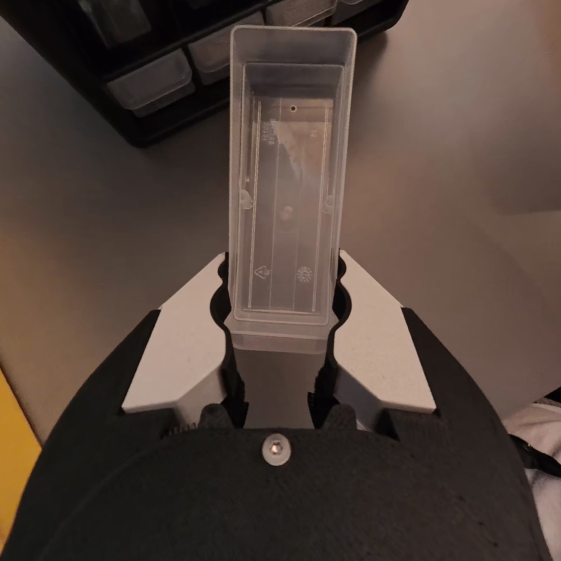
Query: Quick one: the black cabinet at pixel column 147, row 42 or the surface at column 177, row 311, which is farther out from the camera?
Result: The black cabinet at pixel column 147, row 42
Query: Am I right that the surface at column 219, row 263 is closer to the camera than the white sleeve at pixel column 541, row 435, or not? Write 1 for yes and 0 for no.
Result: 1
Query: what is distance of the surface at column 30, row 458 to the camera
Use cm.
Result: ~20.0 centimetres
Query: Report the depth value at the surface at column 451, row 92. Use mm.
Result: ~231 millimetres
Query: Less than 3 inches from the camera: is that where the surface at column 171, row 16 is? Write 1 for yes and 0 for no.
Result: 0
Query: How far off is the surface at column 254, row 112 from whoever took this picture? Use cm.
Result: ~14.1 centimetres
